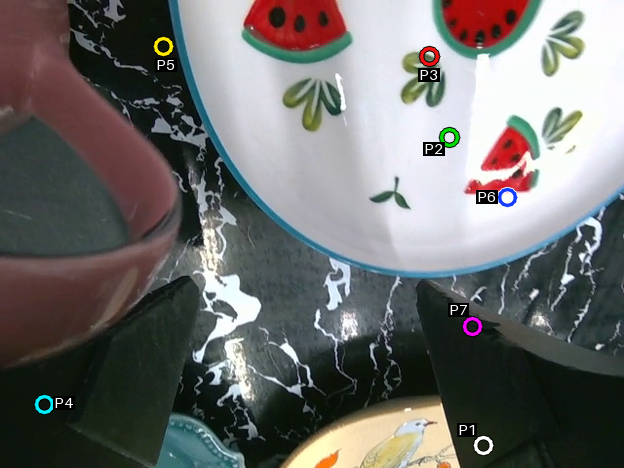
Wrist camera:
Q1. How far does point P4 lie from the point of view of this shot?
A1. Around 63 millimetres.

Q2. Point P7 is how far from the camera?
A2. Around 99 millimetres.

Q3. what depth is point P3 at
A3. Around 137 millimetres.

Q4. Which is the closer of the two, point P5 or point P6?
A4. Point P5.

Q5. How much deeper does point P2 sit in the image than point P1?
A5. Around 60 millimetres.

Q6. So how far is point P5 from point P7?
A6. Around 130 millimetres.

